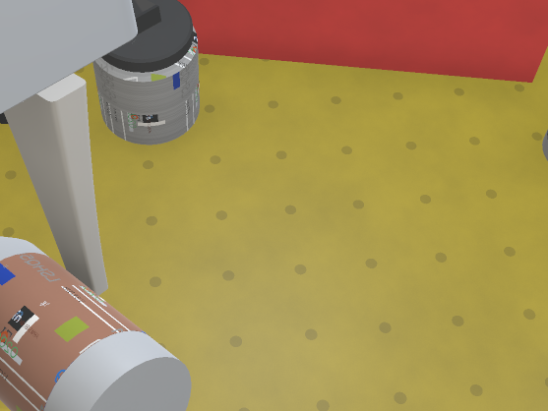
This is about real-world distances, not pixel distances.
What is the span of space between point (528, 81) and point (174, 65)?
34.5cm

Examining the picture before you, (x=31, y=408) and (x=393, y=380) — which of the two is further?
(x=393, y=380)

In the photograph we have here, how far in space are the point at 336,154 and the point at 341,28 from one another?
11.7 centimetres

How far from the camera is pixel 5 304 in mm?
273

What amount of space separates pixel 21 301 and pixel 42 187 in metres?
0.036

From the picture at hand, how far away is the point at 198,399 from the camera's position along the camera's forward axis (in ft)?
2.169

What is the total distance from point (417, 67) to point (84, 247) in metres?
0.616

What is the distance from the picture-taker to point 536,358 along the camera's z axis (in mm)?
693

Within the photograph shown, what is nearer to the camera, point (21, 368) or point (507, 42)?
point (21, 368)

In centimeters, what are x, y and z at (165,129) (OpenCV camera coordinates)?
(-9.3, -6.5, 77.2)

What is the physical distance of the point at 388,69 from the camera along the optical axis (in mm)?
854

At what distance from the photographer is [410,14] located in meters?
0.795

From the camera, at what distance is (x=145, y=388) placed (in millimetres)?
260

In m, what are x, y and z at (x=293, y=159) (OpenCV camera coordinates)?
(0.017, -0.040, 0.790)

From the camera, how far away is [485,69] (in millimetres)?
844

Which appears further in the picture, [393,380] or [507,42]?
[507,42]

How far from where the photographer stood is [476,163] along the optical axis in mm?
797
